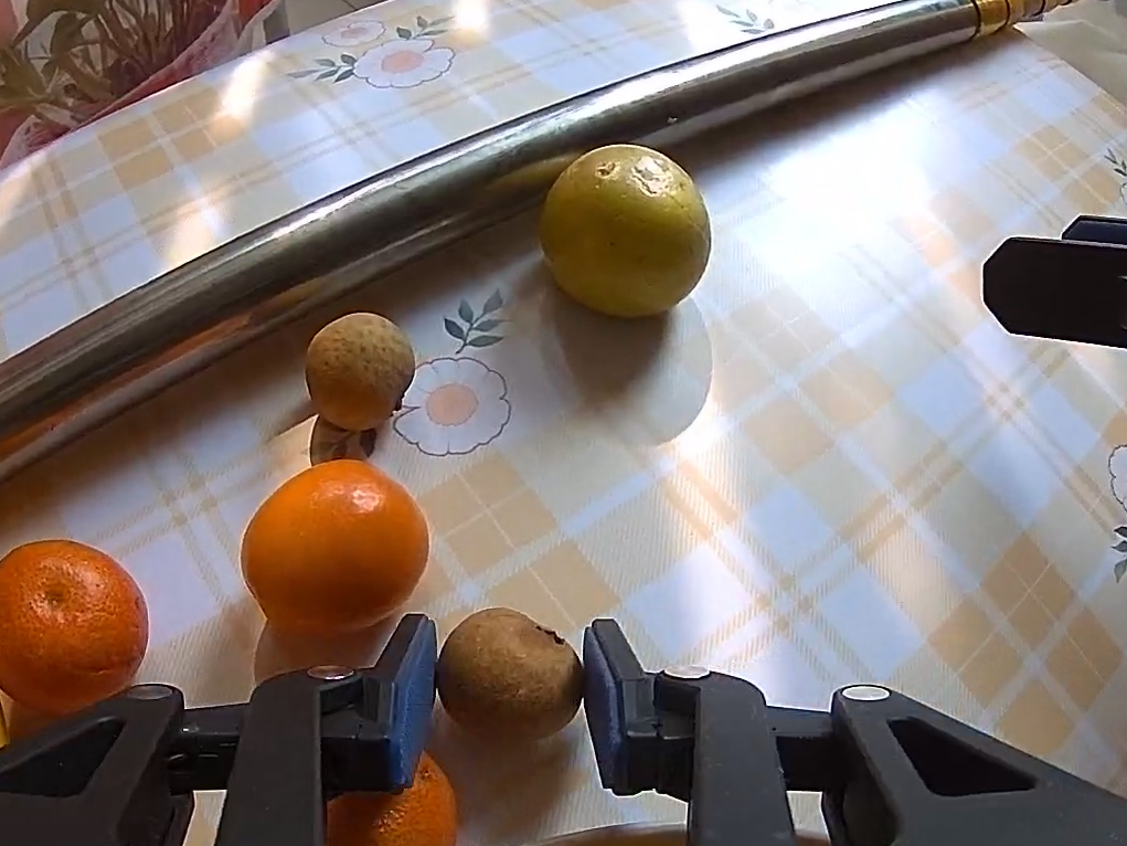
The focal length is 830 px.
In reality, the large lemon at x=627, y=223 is 0.045 m wide.
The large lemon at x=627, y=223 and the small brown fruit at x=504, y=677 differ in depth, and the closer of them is the small brown fruit.
